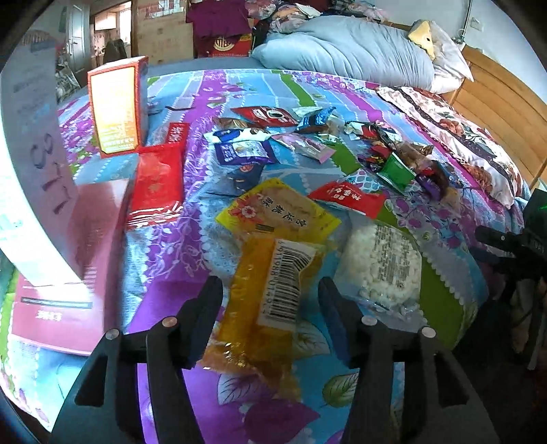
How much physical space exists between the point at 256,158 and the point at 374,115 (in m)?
0.43

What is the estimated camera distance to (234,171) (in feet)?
0.63

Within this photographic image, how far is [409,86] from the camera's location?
64.4cm

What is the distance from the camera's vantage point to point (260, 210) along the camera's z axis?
177 mm

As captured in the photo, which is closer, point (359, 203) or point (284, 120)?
point (359, 203)

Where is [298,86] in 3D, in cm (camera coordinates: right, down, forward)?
(7.9, -43.5, 53.6)

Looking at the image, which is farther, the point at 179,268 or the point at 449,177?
the point at 449,177

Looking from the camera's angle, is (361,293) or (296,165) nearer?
(361,293)

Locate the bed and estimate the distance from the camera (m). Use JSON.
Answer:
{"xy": [164, 246], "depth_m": 0.159}

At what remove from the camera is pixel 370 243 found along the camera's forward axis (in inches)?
6.55

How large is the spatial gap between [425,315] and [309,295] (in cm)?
12.1

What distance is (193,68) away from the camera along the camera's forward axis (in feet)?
2.06

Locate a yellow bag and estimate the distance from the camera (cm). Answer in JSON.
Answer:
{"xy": [277, 213], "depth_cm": 17.8}

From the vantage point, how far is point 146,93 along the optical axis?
237 mm

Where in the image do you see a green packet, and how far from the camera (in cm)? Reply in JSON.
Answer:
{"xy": [394, 168], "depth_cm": 26.0}

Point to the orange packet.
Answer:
(269, 301)

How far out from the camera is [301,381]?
4.49 inches

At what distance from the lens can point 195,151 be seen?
0.23 metres

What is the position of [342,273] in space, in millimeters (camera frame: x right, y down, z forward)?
(54, 35, 155)

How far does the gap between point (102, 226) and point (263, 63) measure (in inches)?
36.90
